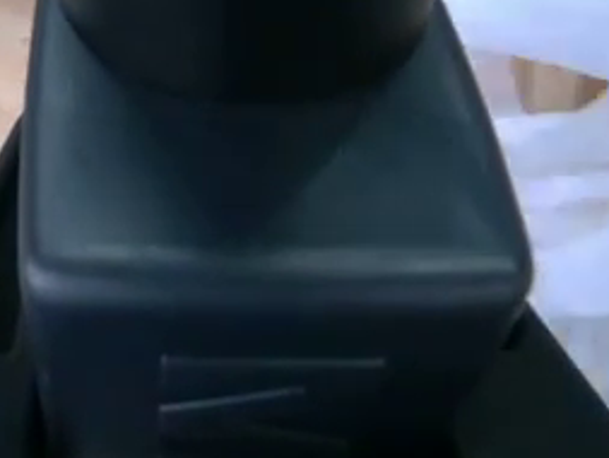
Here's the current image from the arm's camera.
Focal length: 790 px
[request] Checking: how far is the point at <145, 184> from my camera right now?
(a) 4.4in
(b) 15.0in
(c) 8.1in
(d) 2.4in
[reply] (d) 2.4in
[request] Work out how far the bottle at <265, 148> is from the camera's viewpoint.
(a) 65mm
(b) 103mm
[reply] (a) 65mm
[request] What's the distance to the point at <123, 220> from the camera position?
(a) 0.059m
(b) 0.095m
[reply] (a) 0.059m
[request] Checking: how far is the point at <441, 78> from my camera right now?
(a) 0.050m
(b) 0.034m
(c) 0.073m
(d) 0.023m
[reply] (c) 0.073m
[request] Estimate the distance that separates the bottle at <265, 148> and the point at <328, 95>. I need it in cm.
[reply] 0.8cm
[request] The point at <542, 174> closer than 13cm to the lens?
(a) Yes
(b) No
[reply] (b) No
